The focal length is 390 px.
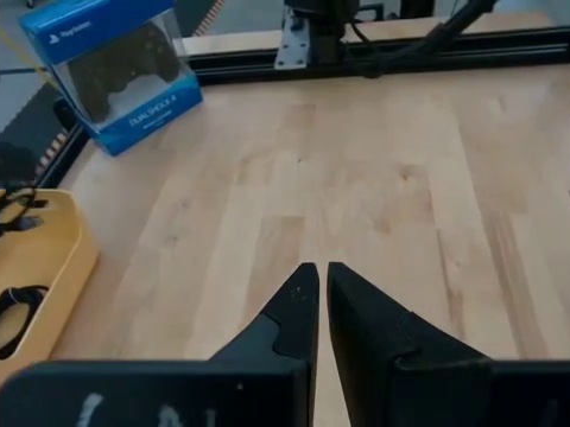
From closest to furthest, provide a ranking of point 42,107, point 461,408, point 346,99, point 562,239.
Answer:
point 461,408 < point 562,239 < point 346,99 < point 42,107

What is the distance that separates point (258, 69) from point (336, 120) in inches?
6.98

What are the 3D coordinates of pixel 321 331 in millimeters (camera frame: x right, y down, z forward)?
(32, 106, 344)

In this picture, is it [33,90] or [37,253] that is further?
[33,90]

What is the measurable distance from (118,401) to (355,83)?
60.5 cm

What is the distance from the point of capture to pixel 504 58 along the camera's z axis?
1.834ft

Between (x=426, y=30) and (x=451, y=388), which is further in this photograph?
(x=426, y=30)

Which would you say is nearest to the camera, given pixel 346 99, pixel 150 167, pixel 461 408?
pixel 461 408

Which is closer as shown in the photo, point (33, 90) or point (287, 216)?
point (287, 216)

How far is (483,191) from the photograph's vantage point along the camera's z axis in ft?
1.383

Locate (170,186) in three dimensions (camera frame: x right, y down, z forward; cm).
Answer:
(-14.8, -3.4, 49.5)

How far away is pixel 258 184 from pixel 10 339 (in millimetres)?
304

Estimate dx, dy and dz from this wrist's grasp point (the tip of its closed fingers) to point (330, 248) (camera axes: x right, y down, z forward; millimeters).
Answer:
(38, 16, 292)

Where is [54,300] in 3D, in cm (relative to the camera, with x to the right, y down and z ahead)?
(-21.5, 8.1, 35.4)

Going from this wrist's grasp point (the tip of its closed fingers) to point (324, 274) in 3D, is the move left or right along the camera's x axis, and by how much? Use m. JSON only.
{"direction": "right", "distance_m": 0.027}

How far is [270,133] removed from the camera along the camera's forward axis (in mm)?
538

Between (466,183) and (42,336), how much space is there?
17.94 inches

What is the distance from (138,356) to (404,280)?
0.259 m

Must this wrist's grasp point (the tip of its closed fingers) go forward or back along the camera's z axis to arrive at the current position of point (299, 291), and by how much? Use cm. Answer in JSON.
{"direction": "back", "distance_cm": 2.5}

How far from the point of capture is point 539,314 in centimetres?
32.7

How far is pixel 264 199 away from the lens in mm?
459

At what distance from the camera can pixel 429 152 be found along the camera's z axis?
18.55 inches

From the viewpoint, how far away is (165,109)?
574 mm

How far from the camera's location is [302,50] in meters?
0.628

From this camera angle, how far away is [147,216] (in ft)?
1.534

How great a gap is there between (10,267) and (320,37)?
51.2 centimetres

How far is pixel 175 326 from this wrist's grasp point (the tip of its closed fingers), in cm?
29.7
